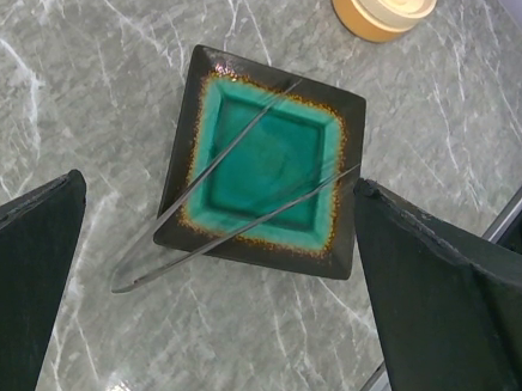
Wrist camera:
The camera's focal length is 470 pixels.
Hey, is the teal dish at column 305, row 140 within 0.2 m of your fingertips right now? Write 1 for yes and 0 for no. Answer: 0
